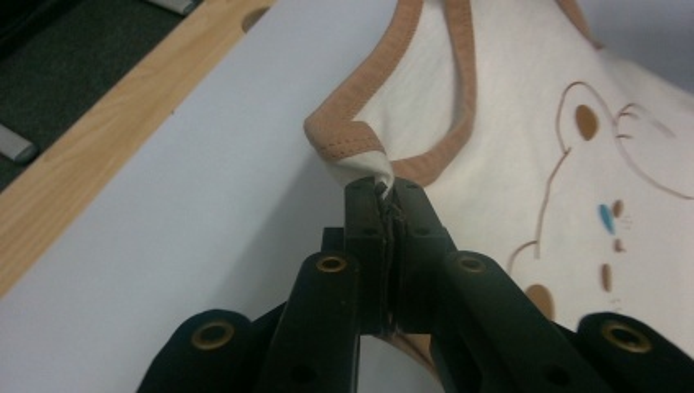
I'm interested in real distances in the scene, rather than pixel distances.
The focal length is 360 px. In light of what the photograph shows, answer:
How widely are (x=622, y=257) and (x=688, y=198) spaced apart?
2.71 inches

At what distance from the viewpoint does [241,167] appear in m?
0.27

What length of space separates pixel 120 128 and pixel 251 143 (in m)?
0.14

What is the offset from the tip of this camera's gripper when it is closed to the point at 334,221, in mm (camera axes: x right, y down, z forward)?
(-18, 10, 129)

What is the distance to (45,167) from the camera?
0.31 metres

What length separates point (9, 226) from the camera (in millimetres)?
283

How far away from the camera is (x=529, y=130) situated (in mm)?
184

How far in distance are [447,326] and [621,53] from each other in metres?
0.34

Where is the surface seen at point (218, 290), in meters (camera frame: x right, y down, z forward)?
(-0.082, 0.060, 0.226)

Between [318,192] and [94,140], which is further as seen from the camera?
[94,140]

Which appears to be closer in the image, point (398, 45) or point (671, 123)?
point (398, 45)

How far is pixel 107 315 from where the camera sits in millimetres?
224

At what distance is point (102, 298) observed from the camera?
0.23m

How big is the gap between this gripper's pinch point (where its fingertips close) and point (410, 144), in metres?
0.04

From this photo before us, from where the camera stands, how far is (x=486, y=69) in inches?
6.72

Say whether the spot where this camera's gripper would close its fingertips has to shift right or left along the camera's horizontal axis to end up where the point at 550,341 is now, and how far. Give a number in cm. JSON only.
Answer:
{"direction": "right", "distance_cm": 2.1}

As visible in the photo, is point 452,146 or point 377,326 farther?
point 452,146

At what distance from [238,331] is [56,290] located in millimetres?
251

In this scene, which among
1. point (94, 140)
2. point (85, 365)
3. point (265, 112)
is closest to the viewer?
point (85, 365)

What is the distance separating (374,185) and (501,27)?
131mm

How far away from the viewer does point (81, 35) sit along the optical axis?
1357mm

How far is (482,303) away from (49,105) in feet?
5.16

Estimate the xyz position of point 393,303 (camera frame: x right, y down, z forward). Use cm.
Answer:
(1.1, 2.5, 8.4)

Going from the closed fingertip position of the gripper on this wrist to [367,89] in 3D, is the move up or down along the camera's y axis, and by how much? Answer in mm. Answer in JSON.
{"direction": "up", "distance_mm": 48}

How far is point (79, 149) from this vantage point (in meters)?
0.32

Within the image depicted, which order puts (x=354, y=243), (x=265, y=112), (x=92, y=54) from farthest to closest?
1. (x=92, y=54)
2. (x=265, y=112)
3. (x=354, y=243)

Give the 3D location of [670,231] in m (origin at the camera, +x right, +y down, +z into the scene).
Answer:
(0.194, 0.021, 0.212)
